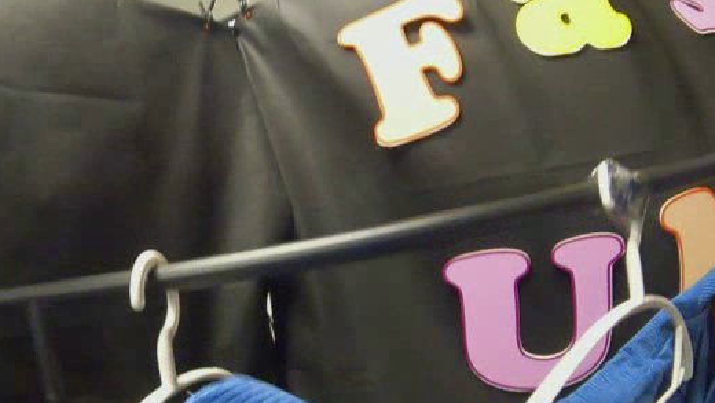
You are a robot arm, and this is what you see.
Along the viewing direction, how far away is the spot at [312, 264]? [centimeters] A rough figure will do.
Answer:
I'd estimate 21 cm.
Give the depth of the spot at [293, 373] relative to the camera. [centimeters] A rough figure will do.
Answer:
The depth is 80 cm.
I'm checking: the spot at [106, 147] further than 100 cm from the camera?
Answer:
Nope
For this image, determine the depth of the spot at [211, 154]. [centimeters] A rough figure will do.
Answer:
Approximately 75 cm.
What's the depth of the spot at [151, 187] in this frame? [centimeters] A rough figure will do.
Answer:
Approximately 60 cm.
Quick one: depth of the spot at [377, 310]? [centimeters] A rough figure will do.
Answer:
Roughly 77 cm from the viewpoint.
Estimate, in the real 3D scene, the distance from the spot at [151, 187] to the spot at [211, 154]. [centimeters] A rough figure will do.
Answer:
That's roughly 17 cm.
